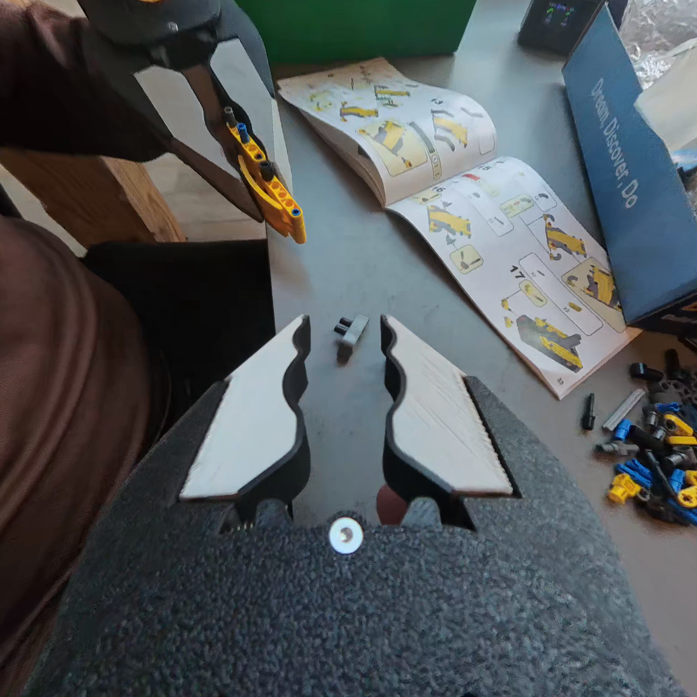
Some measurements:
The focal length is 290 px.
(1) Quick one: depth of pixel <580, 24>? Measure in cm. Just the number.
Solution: 32.4
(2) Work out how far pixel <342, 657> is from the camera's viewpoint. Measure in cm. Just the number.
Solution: 3.9
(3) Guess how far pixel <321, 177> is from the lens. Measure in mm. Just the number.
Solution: 242
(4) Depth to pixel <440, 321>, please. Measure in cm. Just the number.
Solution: 19.7
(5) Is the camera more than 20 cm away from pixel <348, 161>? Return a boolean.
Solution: true
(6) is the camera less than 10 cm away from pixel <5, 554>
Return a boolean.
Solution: false
